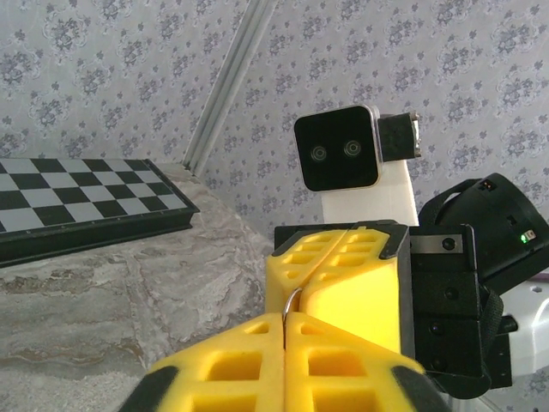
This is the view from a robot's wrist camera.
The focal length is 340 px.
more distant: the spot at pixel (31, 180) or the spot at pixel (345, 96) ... spot at pixel (345, 96)
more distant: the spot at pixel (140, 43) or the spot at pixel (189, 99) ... spot at pixel (189, 99)
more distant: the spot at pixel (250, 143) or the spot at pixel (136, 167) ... spot at pixel (250, 143)
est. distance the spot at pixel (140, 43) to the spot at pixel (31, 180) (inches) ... 12
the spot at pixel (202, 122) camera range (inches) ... 34
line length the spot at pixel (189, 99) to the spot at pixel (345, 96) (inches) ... 14
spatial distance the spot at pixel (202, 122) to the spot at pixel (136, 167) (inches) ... 10
